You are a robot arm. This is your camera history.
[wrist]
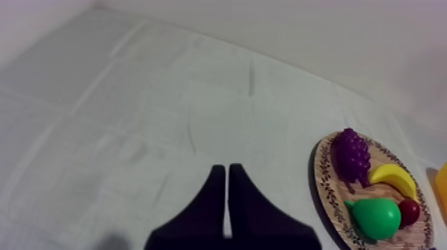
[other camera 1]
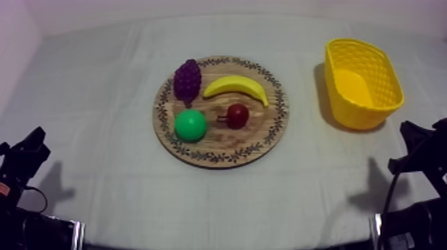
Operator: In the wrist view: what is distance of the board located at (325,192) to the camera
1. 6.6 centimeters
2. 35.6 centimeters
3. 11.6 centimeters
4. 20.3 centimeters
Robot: 2. 35.6 centimeters
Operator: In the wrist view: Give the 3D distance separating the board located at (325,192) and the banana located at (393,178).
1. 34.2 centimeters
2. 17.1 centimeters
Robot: 2. 17.1 centimeters
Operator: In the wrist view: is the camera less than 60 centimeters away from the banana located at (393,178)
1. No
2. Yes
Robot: 2. Yes
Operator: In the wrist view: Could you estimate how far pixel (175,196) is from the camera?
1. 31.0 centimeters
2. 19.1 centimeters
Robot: 1. 31.0 centimeters
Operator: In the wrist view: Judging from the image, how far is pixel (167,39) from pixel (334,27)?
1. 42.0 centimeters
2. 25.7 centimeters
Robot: 1. 42.0 centimeters
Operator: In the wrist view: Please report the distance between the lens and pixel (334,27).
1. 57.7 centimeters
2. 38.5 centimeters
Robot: 1. 57.7 centimeters
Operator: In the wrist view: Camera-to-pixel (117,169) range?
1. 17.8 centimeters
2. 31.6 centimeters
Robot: 2. 31.6 centimeters
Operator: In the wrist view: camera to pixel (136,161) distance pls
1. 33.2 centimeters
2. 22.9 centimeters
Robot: 1. 33.2 centimeters
